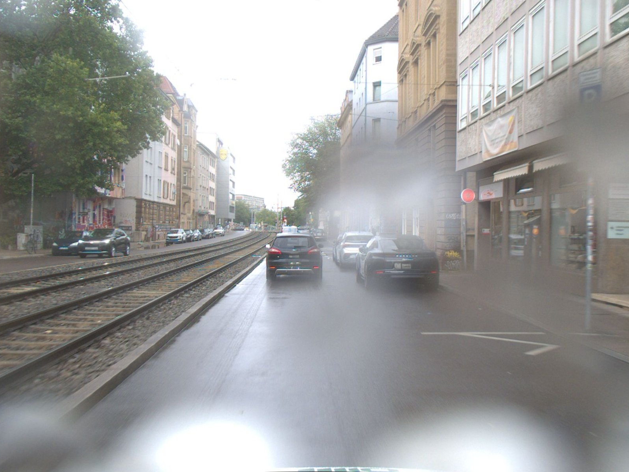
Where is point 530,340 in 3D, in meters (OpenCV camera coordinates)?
(3.05, 1.40, 8.95)

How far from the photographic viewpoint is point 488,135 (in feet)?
63.8

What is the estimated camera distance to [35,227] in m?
44.3

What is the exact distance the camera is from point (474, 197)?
22.7 meters

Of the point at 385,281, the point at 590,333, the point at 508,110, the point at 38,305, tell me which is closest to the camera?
the point at 590,333

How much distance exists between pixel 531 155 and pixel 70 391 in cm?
1502

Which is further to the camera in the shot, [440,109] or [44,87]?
[44,87]

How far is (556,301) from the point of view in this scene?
500 inches

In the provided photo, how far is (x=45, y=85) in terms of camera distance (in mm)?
42297

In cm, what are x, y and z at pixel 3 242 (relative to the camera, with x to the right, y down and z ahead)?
(-2024, 42, 4139)

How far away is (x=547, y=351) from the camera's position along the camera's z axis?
813 centimetres

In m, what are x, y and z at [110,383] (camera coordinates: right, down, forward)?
(-1.96, 1.35, 6.11)

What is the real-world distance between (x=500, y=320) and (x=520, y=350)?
2852 mm

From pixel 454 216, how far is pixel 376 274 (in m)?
10.6

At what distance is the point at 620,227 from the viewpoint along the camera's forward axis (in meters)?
13.4

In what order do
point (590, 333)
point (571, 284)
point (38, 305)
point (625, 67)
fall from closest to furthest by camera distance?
point (590, 333) < point (625, 67) < point (38, 305) < point (571, 284)

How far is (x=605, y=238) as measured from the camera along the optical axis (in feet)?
44.3

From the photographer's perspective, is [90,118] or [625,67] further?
[90,118]

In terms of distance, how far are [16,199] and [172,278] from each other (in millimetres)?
34204

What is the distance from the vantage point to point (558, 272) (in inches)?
625

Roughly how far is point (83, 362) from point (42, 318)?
397cm

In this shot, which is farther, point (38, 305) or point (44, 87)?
point (44, 87)

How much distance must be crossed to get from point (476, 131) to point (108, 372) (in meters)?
16.8
